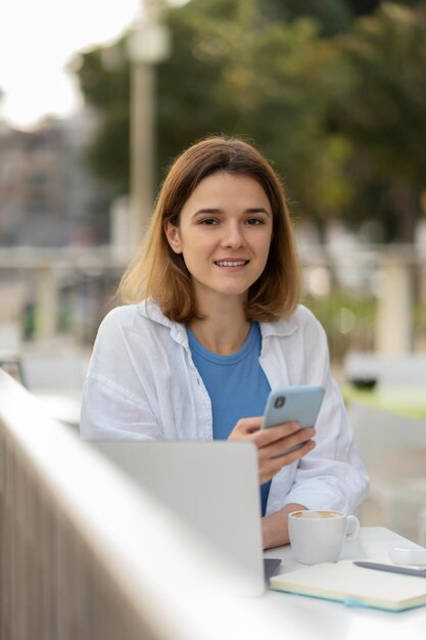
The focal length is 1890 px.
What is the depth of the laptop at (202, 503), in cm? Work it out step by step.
Edges: (90, 442), (262, 592)
Real size ≈ 21.0 cm
Size in the image = √((262 − 90)² + (592 − 442)²) = 228 px
Depth = focal length × real size ÷ size in the image = 1890 × 21.0 ÷ 228 = 174.1 cm
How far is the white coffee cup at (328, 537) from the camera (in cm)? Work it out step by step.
Edges: (288, 532), (358, 532)
Real size ≈ 7.2 cm
Size in the image = 358 − 288 = 70 px
Depth = focal length × real size ÷ size in the image = 1890 × 7.2 ÷ 70 = 194.4 cm
